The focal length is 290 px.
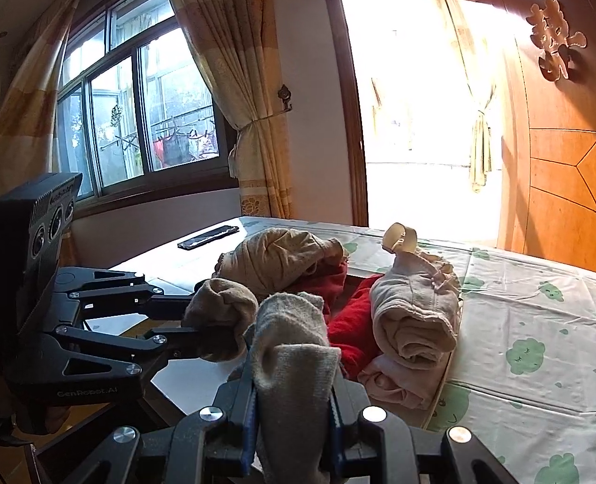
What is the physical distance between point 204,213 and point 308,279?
42.89 inches

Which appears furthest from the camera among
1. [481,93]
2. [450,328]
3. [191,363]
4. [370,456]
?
[481,93]

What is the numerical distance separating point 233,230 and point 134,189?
106.9cm

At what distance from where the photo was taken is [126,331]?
29.0 cm

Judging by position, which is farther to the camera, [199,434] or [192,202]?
[192,202]

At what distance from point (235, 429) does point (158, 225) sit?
1.459 metres

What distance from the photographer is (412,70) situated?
1945 millimetres

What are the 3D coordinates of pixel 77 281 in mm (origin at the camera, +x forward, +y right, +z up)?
(173, -168, -23)

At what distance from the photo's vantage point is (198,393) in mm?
197

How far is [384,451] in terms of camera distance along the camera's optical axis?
0.056 meters

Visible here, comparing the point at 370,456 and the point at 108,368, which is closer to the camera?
the point at 370,456

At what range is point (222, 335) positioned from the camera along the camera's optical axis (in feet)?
0.563

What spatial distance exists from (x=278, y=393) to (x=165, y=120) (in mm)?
1600

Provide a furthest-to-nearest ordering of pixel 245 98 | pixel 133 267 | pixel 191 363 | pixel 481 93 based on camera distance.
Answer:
pixel 481 93
pixel 245 98
pixel 133 267
pixel 191 363

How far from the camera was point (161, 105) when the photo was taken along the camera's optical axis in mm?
1312

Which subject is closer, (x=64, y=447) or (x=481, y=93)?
(x=64, y=447)

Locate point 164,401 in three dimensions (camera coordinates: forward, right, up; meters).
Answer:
(0.189, -0.108, -0.125)

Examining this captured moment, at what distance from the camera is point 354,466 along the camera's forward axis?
0.058 m

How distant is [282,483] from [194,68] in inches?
61.22

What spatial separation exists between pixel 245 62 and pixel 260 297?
44.51 inches

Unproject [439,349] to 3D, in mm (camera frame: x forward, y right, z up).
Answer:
(163, 93, -67)

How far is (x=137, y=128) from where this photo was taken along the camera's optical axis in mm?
1357

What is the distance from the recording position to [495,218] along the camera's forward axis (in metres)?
2.091
